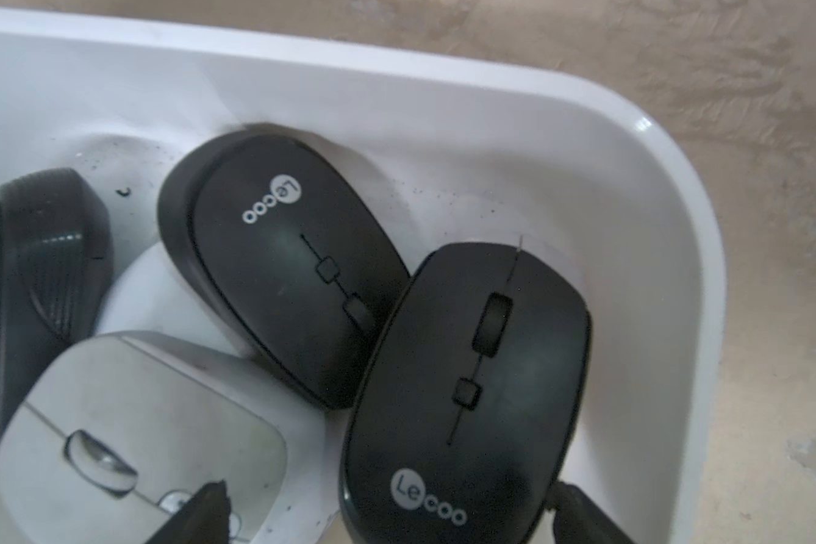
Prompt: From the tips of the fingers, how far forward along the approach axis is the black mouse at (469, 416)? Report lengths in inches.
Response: 0.8 in

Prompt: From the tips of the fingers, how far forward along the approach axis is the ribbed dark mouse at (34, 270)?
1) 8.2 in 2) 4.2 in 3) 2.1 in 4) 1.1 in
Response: 3

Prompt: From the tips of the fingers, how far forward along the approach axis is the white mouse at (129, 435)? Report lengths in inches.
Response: 0.8 in

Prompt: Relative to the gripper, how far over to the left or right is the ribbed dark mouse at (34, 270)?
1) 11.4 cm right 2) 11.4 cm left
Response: 2

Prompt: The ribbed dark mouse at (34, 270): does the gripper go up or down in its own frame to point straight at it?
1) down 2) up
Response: 2

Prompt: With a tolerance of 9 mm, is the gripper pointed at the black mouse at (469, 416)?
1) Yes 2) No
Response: 2

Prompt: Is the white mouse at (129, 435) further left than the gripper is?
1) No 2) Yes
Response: 2

